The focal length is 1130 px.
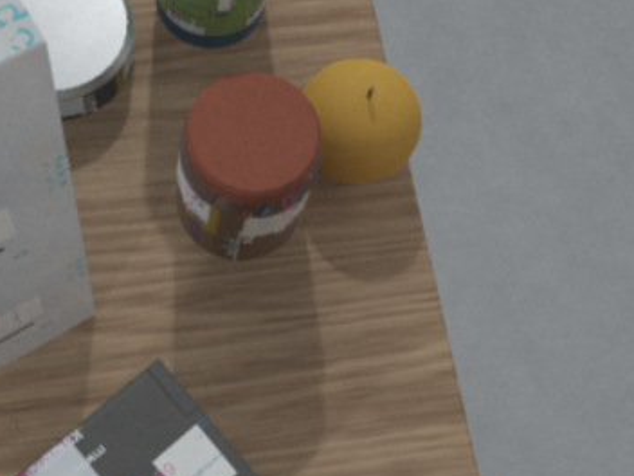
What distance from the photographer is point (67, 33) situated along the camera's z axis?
570 millimetres

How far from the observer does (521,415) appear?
1.516 m

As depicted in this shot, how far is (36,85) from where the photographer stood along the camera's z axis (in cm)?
30.5

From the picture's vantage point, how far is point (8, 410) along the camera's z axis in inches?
21.40

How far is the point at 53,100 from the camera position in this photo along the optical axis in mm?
319
